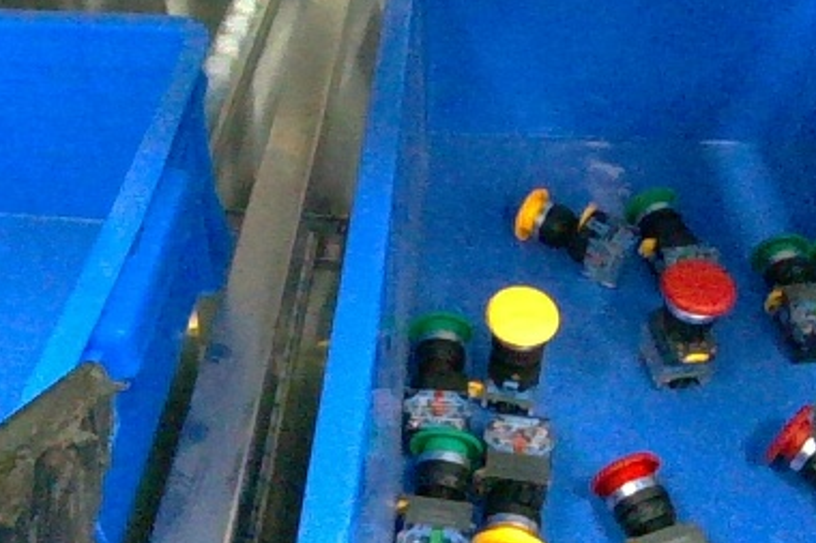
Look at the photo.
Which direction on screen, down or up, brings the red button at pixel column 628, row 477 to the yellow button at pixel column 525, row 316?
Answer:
up
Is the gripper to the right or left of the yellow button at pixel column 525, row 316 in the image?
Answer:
left
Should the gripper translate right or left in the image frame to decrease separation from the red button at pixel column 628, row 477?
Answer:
right
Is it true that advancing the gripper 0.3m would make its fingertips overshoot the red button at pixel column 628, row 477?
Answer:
yes
